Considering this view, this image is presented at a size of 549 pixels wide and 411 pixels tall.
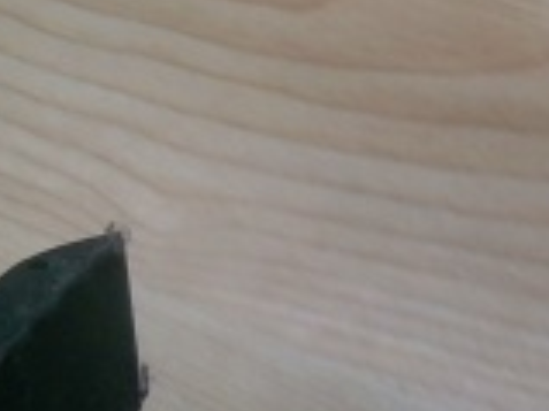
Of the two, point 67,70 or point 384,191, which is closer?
point 384,191

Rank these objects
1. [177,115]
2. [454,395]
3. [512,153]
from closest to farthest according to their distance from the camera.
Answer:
[454,395], [512,153], [177,115]

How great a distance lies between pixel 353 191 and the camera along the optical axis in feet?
0.48

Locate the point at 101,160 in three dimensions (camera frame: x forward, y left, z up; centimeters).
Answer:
(16.2, 3.4, 0.9)

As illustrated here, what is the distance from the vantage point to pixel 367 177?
147 millimetres

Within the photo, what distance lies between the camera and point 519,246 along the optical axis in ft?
0.44

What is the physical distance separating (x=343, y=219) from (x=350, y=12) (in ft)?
0.18

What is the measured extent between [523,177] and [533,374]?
4.0cm

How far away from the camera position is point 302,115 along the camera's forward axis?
0.16m

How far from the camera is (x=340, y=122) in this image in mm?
156

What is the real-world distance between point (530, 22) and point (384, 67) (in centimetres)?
3.4

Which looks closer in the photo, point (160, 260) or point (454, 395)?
point (454, 395)

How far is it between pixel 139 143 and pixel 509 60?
0.08m

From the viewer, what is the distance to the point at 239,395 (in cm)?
13.0

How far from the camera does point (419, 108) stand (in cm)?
15.4

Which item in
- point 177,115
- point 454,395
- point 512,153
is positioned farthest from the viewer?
point 177,115

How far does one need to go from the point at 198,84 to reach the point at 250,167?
2.6cm

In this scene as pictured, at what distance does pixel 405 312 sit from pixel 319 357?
17 millimetres

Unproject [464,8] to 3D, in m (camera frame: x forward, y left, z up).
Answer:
(0.167, -0.043, 0.045)

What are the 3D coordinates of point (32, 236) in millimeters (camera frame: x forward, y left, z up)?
(156, 46, -6)

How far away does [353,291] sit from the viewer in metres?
0.14

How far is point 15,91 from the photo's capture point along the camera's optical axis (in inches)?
6.99
